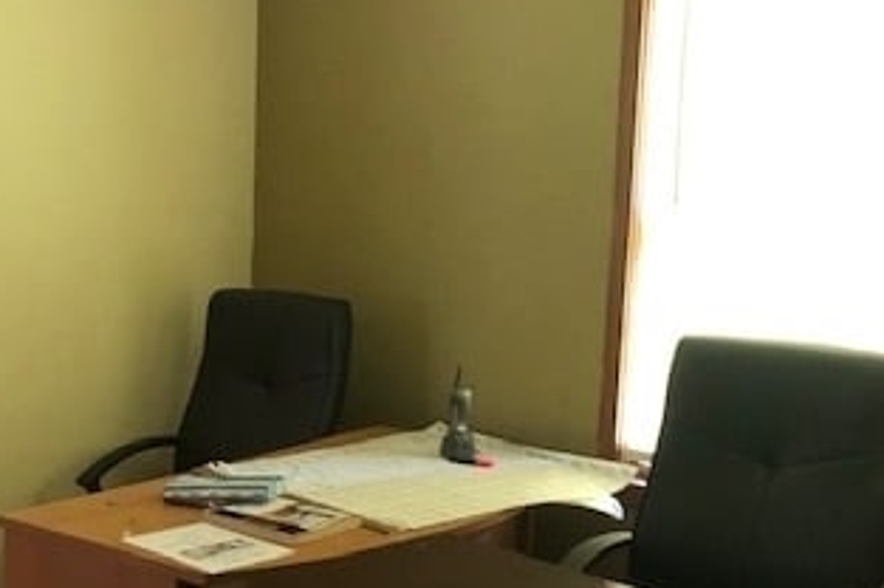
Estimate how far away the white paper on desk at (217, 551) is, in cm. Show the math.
Endpoints: (123, 538), (292, 554)
Physical size ≈ 33.1 cm
Apparent size = √((292 − 123)² + (554 − 538)²) = 170 px
Focal length ≈ 1450 px
Depth = focal length × physical size ÷ apparent size = 1450 × 33.1 ÷ 170 = 282.3 cm
